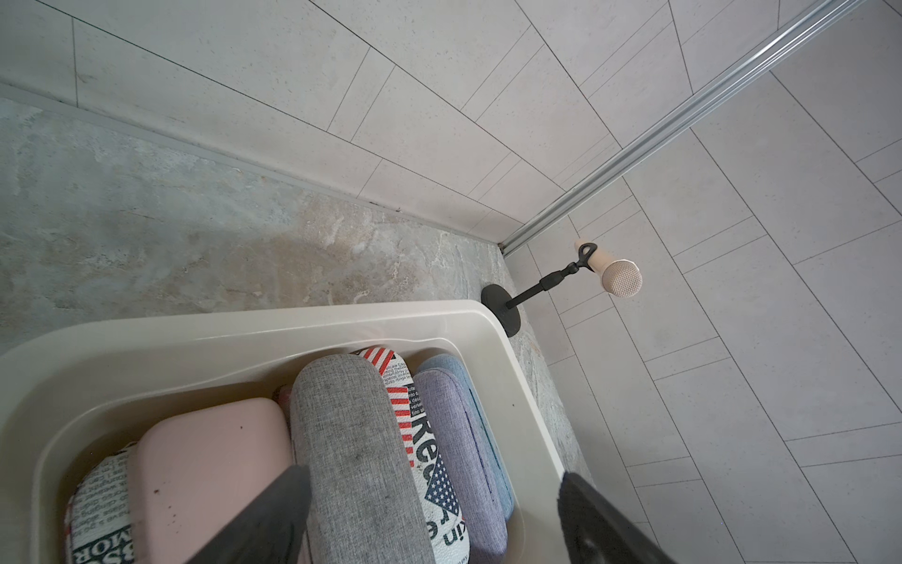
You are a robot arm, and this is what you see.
Along the tool axis, the storage box at (95, 380) sits beyond the tool tip by 4 centimeters.
The distance from the fingertips to the pink case at (205, 461) is 13 centimeters.
Relative to the jaws, the side-to-side position of the storage box at (95, 380) is 14 centimeters left.
